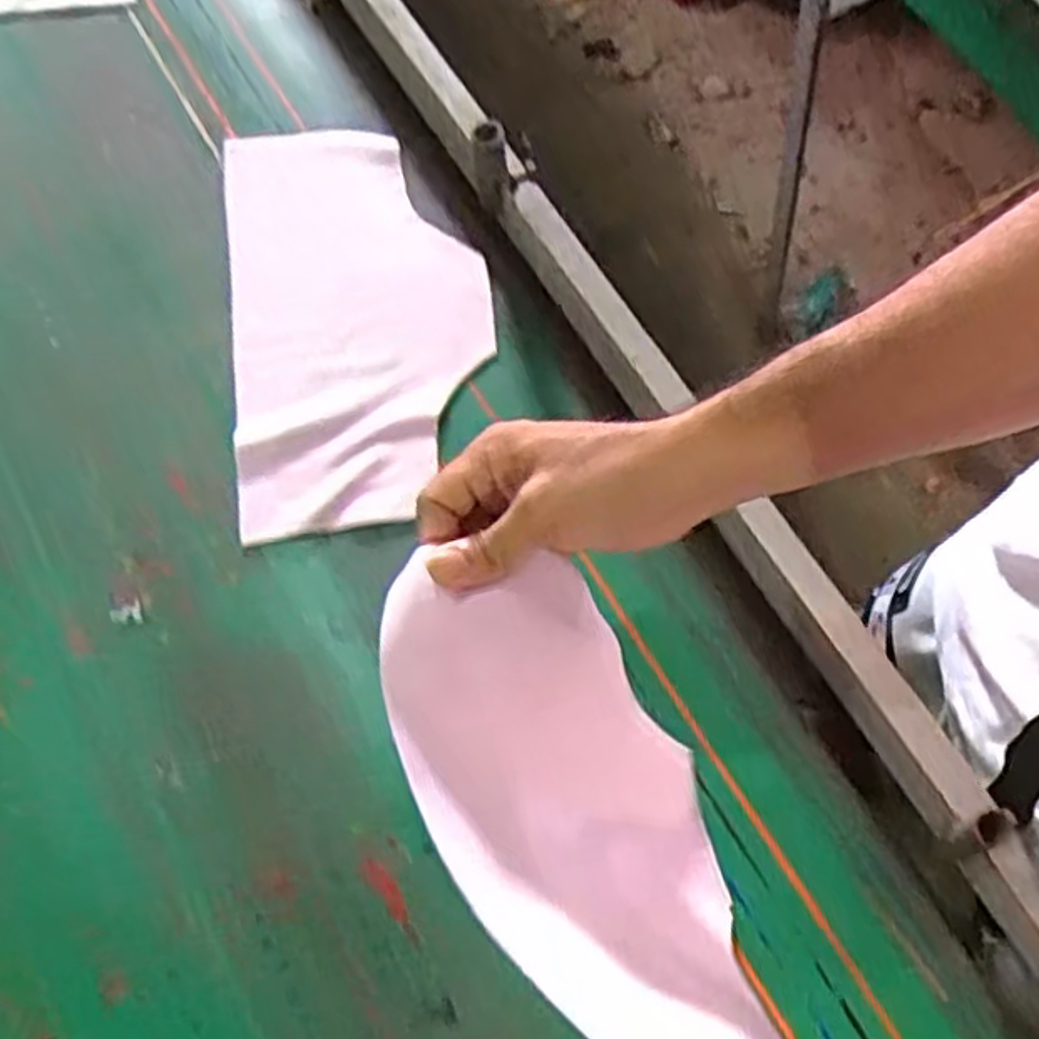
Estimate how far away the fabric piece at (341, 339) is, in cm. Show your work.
Edge pixels: (349, 129), (365, 527)
True size ≈ 26.3 cm
Apparent size = √((365 - 349)² + (527 - 129)²) = 398 px
Focal length ≈ 1010 px
Distance from the camera = focal length · true size / apparent size = 1010 · 26.3 / 398 = 66.7 cm
